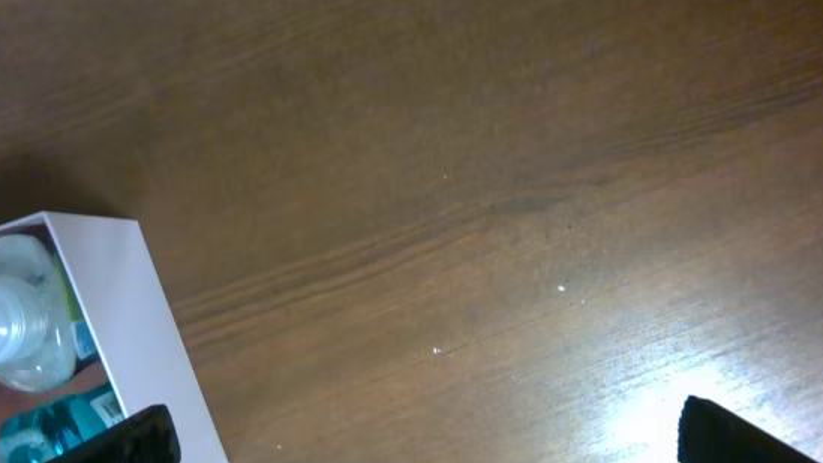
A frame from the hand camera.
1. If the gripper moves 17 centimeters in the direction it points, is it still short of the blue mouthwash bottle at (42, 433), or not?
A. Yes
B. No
B.
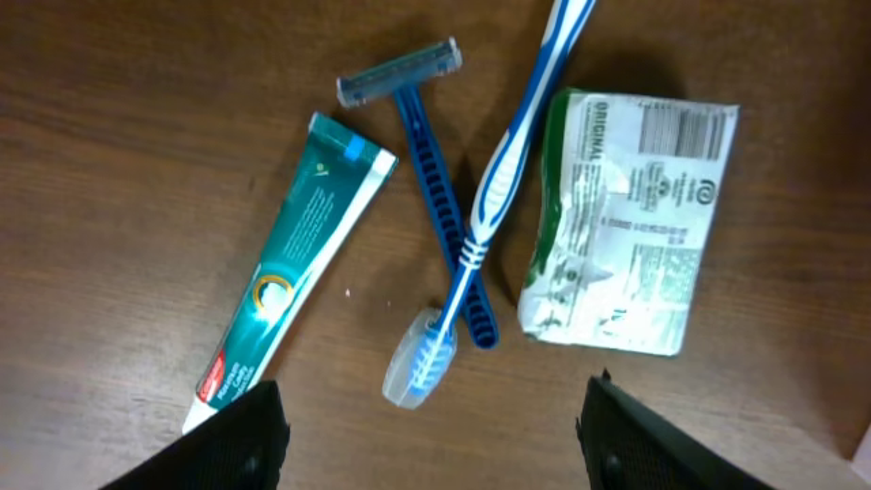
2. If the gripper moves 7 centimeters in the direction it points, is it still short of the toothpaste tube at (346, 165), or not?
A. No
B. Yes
B.
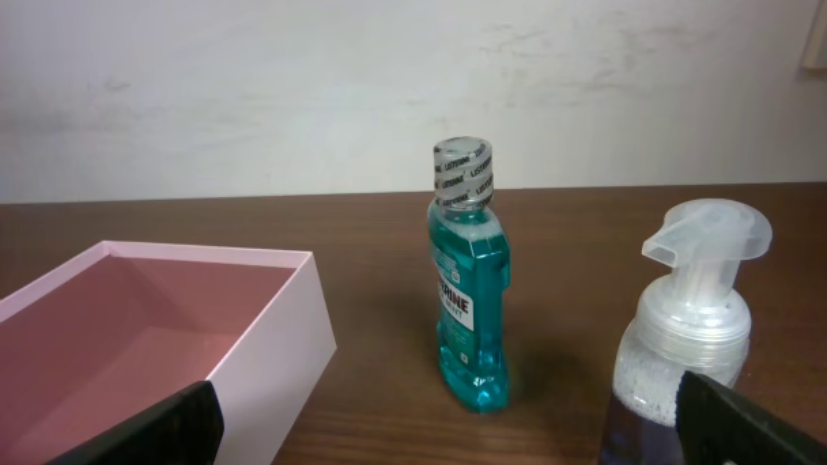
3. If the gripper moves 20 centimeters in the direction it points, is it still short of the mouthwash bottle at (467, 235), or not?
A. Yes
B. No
B.
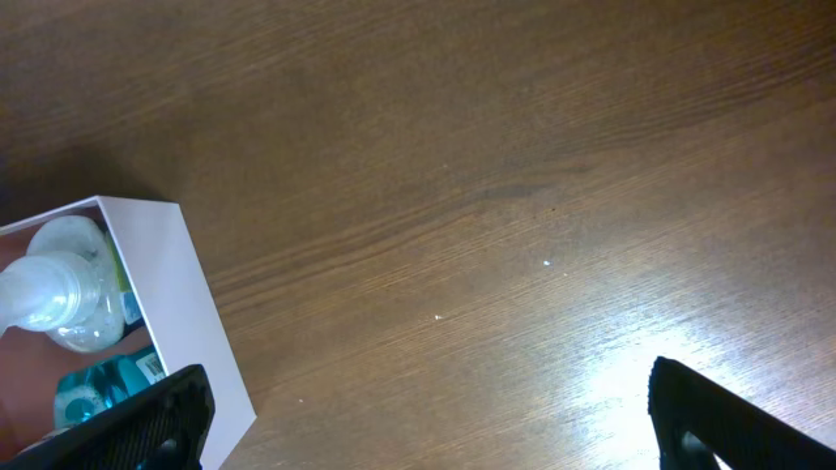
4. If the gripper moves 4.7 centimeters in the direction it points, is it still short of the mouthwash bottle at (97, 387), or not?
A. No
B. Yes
B.
